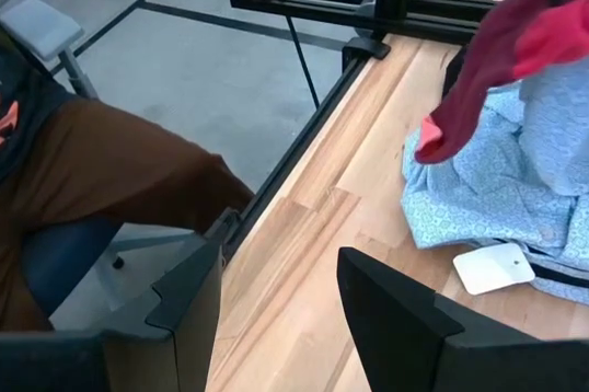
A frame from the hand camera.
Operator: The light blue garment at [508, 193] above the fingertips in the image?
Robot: Yes.
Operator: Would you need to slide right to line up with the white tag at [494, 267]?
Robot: yes
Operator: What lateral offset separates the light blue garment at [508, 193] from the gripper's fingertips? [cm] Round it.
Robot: Probably 21 cm right.
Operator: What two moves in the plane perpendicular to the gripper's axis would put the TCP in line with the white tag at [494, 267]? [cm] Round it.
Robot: You'd move 19 cm right and 10 cm down.
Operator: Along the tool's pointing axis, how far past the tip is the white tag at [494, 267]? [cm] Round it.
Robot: The white tag at [494, 267] is 16 cm ahead.
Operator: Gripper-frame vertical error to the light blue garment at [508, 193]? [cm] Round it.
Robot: Move the gripper 4 cm down.
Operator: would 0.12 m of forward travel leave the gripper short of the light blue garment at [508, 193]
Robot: yes
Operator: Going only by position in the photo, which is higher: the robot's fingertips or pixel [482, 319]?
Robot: In the photo, the robot's fingertips appear higher than pixel [482, 319].
